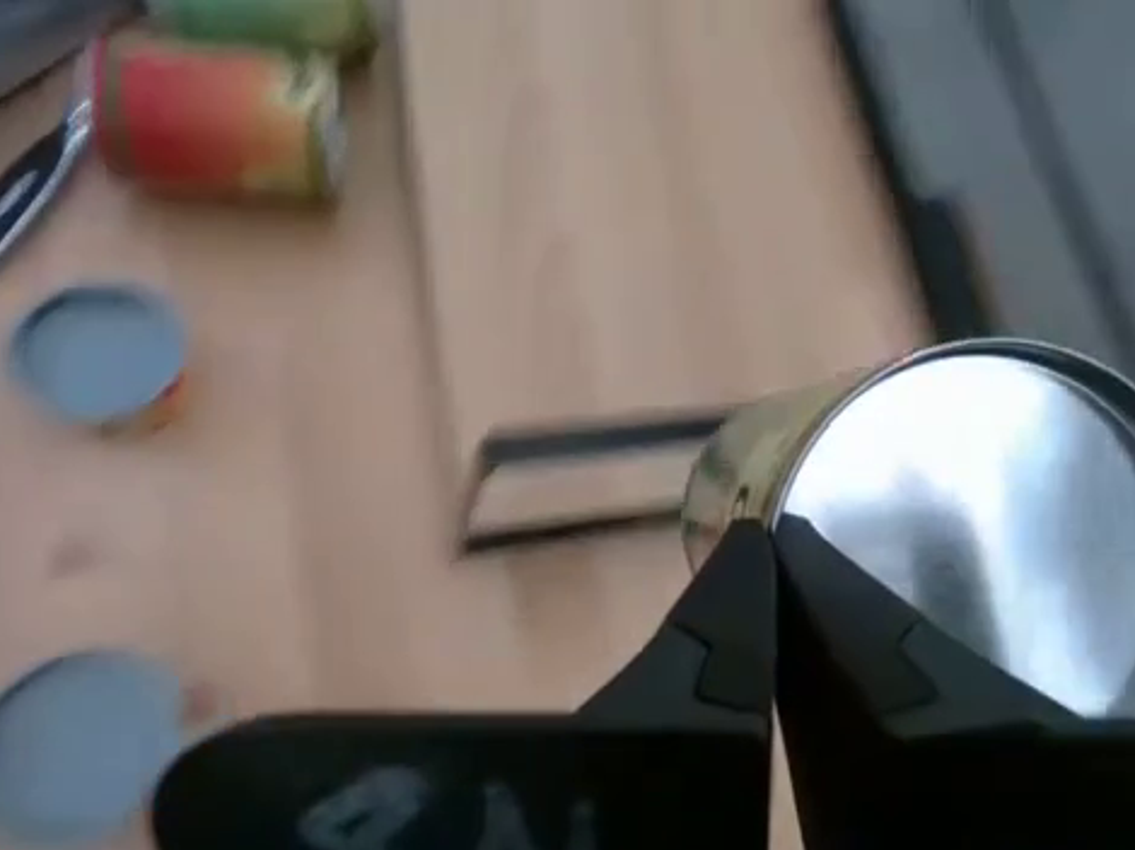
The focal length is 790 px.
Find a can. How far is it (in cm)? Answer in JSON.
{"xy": [216, 112], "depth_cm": 35.1}
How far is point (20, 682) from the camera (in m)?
0.27
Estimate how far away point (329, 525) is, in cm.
37.1
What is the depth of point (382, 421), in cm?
39.4
